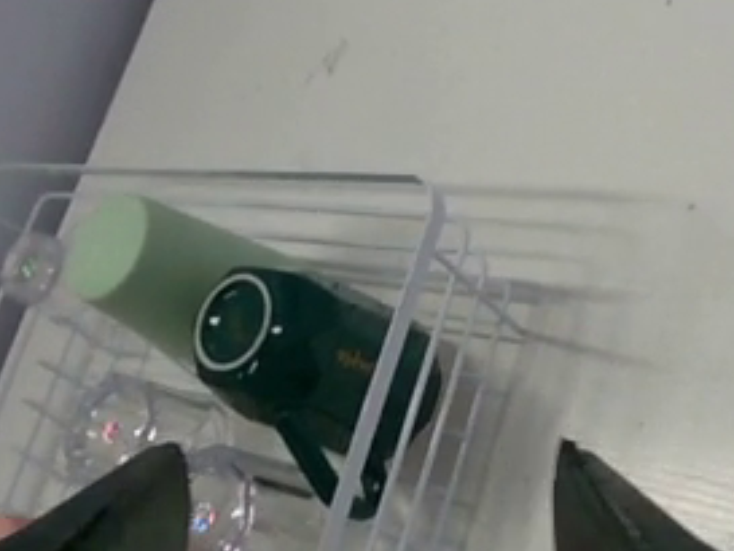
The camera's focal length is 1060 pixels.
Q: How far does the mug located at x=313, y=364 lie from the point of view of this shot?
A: 0.480 metres or so.
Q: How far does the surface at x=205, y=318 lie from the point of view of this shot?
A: 0.497 metres or so.
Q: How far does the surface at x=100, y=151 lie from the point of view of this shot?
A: 0.877 metres or so.
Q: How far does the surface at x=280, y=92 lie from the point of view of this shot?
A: 0.760 metres or so.
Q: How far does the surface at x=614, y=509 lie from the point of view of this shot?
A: 0.113 metres or so.
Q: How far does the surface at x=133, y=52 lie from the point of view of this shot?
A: 0.957 metres or so.
